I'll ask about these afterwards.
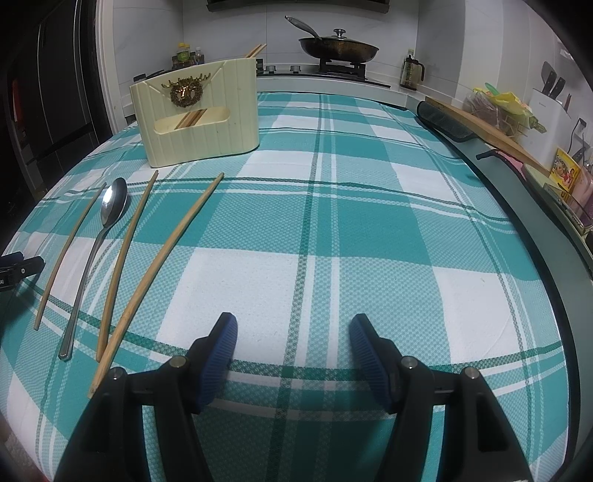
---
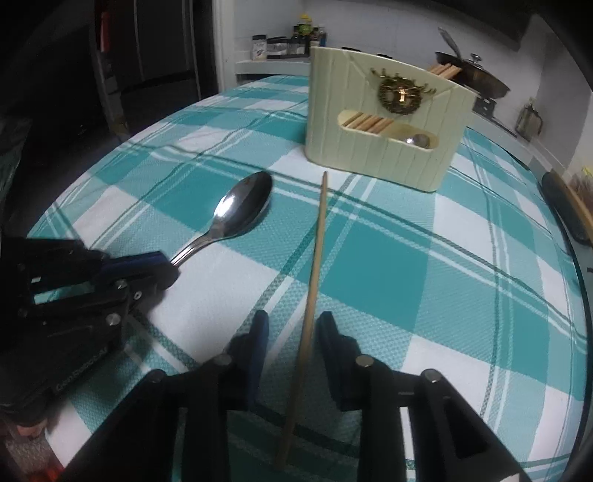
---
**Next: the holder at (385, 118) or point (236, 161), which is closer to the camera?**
the holder at (385, 118)

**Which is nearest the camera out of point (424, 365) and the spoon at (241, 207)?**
point (424, 365)

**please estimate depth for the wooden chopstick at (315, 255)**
153 mm

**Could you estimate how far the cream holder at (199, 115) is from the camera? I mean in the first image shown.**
212 mm

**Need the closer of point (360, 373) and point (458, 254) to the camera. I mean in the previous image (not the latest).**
point (360, 373)

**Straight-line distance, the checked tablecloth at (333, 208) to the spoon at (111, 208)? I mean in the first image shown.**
224 mm

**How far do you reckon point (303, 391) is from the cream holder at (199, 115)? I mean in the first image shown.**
281 mm

